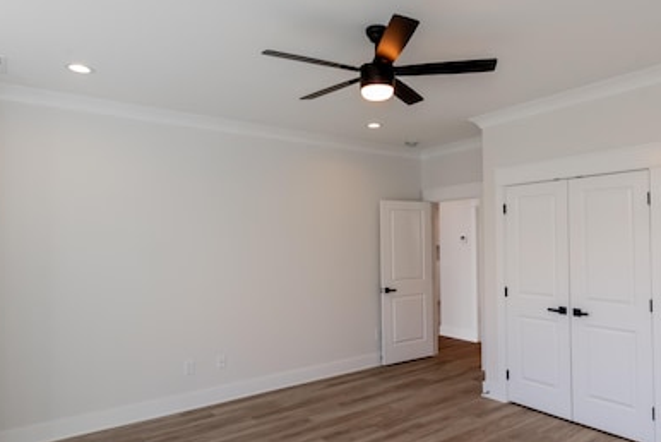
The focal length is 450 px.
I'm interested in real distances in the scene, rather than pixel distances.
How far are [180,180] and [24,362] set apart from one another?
1.97 m

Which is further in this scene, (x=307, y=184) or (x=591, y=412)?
(x=307, y=184)

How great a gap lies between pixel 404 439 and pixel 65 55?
12.0ft

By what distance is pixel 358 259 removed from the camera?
5539mm

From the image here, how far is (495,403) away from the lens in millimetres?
4125

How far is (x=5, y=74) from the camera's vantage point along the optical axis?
352cm

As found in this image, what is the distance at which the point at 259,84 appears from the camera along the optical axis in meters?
3.68

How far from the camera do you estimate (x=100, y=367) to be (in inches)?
156

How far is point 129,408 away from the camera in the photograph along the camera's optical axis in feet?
13.2

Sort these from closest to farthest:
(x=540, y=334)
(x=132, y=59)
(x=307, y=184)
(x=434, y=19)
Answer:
(x=434, y=19) → (x=132, y=59) → (x=540, y=334) → (x=307, y=184)

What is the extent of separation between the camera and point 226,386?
4.52 meters

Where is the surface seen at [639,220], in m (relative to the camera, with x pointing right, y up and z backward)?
(2.37, 0.00, -3.29)

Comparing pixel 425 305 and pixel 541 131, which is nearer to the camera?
pixel 541 131

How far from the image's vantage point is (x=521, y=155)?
416cm

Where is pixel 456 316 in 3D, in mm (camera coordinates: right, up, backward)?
(2198, -1662, -7520)

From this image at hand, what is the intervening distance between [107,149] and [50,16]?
1.58 metres

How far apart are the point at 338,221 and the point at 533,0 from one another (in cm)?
336

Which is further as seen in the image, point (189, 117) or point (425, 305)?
point (425, 305)

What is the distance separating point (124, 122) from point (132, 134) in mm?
117

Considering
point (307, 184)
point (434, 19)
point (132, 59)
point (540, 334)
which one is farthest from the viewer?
point (307, 184)

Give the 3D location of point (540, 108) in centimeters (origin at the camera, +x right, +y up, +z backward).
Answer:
(189, 98, -400)

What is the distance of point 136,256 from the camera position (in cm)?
419

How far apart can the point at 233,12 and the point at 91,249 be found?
2480 mm
